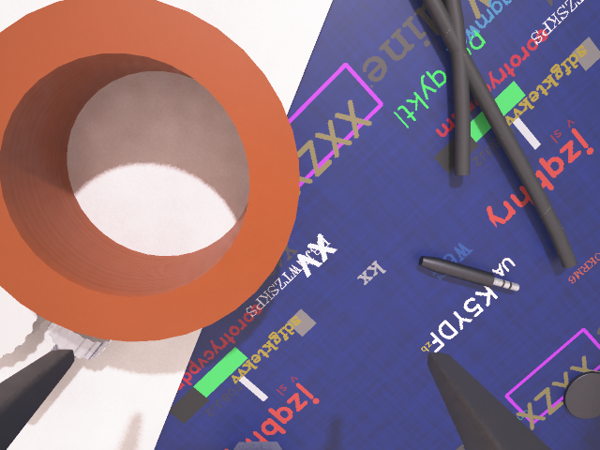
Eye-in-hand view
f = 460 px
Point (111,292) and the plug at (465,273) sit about 14.5 centimeters from each other.
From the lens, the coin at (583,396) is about 22.7 centimeters away.
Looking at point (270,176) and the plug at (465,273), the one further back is the plug at (465,273).
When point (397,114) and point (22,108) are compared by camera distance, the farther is point (397,114).
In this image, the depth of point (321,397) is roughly 22.1 centimeters.
